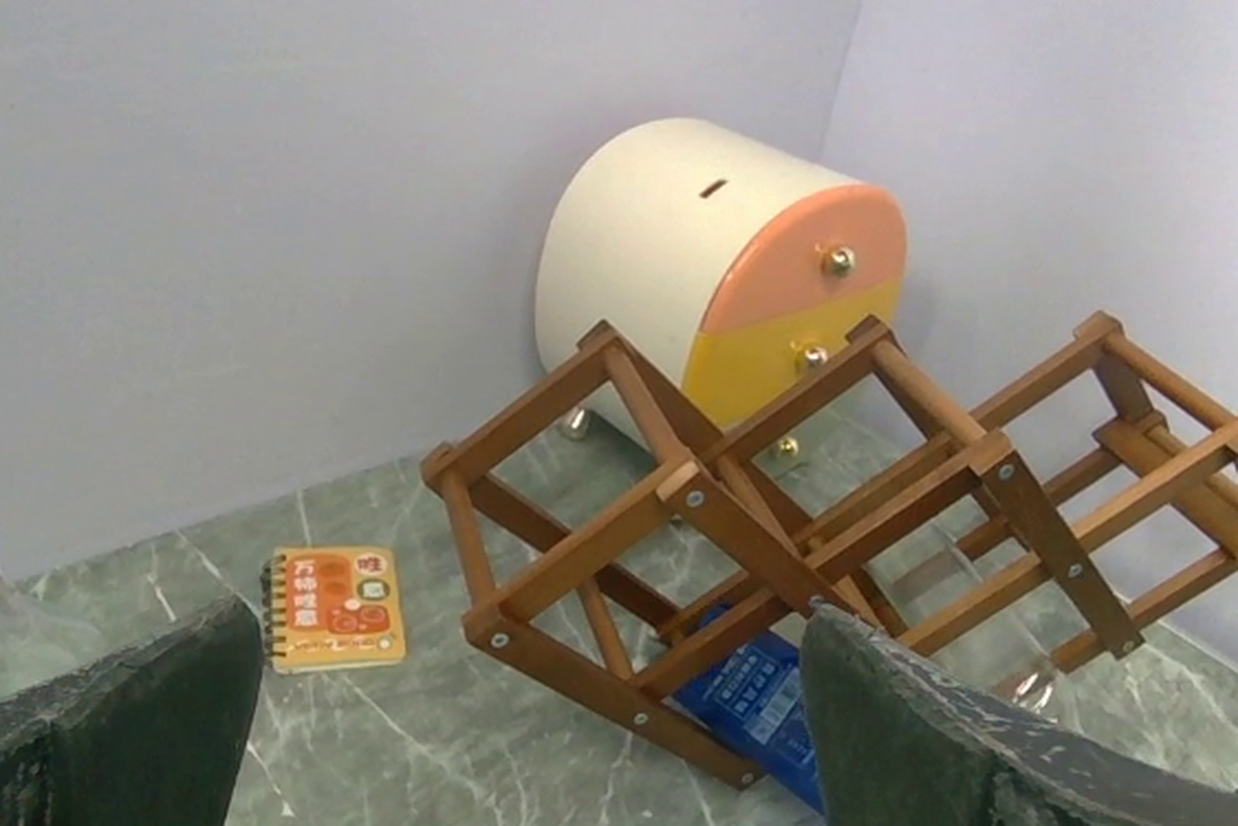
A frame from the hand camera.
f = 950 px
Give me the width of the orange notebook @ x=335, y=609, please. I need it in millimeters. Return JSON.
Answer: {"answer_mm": 80}
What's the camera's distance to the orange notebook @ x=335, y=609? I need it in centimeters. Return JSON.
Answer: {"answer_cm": 60.9}
